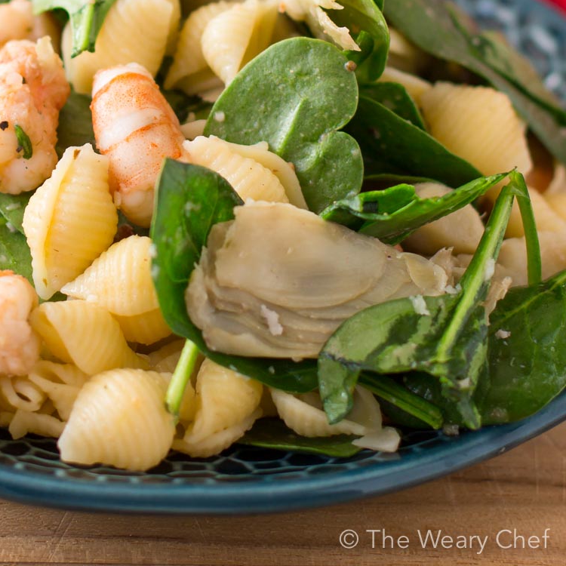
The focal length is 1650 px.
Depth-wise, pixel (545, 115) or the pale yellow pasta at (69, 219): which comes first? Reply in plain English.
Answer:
Looks like the pale yellow pasta at (69, 219).
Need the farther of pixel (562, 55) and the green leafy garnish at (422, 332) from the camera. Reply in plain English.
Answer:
Pixel (562, 55), it's more distant.
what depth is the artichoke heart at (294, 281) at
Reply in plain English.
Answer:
303 millimetres from the camera.
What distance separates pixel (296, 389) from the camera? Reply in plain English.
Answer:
Roughly 301 millimetres.
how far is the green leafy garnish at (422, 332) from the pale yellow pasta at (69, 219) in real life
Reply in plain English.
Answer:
Just about 68 millimetres.
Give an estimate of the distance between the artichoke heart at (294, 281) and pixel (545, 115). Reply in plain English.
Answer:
Just about 99 millimetres.
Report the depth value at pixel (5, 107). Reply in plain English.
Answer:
Maybe 318 millimetres.
